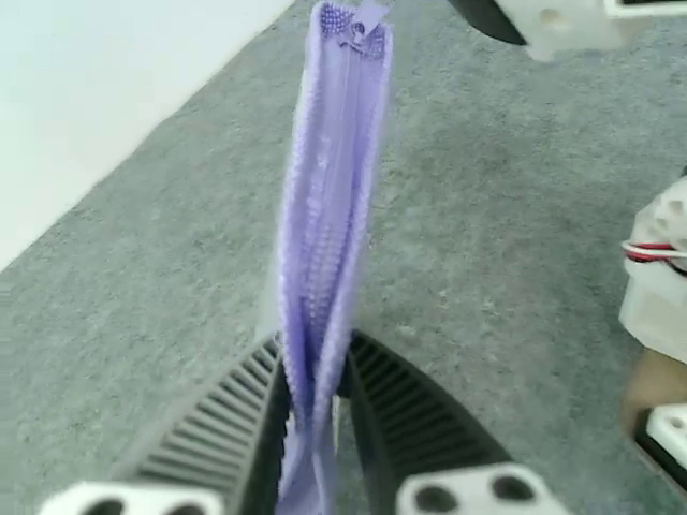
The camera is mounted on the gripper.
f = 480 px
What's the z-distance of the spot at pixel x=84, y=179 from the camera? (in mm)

506

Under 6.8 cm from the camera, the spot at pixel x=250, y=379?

No.

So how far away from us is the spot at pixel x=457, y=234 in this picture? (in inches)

13.1

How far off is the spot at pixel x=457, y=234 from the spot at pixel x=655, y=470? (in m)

0.173

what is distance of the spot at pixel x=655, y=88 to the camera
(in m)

0.368

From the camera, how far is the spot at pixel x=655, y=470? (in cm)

21.8

